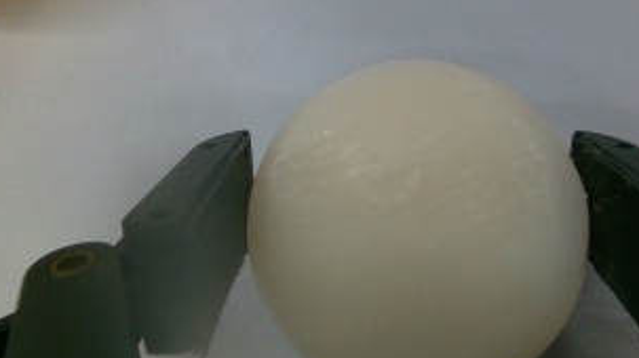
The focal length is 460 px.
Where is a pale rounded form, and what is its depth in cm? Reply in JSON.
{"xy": [416, 224], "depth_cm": 6.9}
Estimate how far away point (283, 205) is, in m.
0.074
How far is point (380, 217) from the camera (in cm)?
7.0
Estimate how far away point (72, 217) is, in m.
0.133
